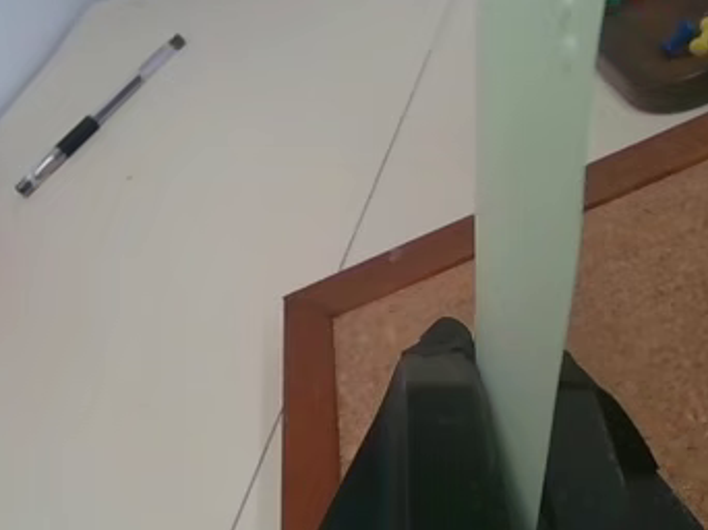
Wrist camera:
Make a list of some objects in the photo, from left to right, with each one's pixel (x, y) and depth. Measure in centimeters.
black and clear pen: [87, 127], 50.8 cm
colorful push pin: [677, 42], 27.8 cm

